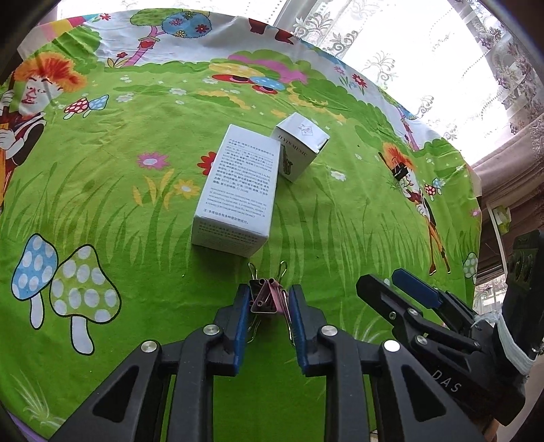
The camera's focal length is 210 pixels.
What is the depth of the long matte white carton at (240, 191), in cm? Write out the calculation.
True size: about 4.1 cm
Edge pixels: (205, 182), (274, 200)
Size in pixels = sqrt((274 - 205)^2 + (200 - 182)^2) = 71 px
Depth = focal length * true size / size in pixels = 210 * 4.1 / 71 = 12.1 cm
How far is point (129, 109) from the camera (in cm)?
14.9
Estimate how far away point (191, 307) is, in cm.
11.5
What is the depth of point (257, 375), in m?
0.11
